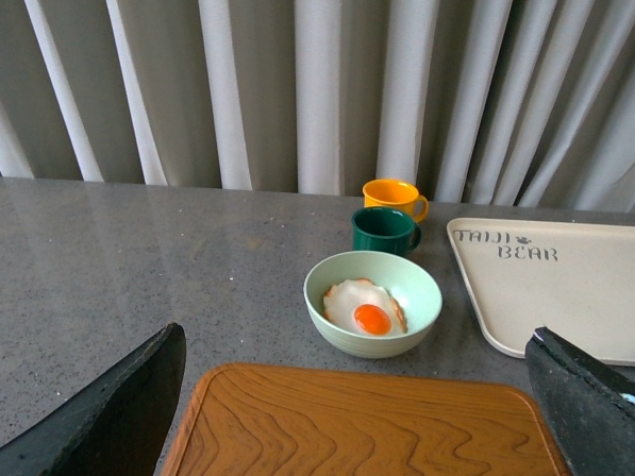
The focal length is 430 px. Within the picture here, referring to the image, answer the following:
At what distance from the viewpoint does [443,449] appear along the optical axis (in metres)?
0.315

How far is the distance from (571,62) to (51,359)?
0.721 m

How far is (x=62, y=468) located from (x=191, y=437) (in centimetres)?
29.2

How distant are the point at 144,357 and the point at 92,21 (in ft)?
2.311

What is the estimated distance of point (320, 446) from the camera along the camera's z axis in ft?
1.033

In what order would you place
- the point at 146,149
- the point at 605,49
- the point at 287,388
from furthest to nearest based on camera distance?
1. the point at 146,149
2. the point at 605,49
3. the point at 287,388

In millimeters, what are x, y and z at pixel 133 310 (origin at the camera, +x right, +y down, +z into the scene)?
(-201, 80, 460)

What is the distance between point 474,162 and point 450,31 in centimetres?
20.5

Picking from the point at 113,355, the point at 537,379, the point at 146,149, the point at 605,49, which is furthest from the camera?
the point at 146,149

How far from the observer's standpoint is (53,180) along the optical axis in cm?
76.1

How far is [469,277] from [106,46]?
24.56 inches

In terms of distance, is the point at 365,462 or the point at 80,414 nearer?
the point at 80,414

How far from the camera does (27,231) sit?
1.990ft

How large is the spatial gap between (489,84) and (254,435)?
1.787 ft

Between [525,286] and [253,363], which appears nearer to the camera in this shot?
[253,363]

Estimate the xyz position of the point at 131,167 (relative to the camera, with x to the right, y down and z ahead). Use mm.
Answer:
(-334, -127, 759)

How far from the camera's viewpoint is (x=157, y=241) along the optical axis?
584 mm

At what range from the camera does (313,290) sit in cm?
42.4

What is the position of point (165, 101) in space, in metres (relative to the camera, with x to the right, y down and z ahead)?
(-0.234, -0.210, 0.654)

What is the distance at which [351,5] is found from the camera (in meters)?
0.555

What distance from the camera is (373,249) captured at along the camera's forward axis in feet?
1.596

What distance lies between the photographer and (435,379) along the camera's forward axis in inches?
14.65
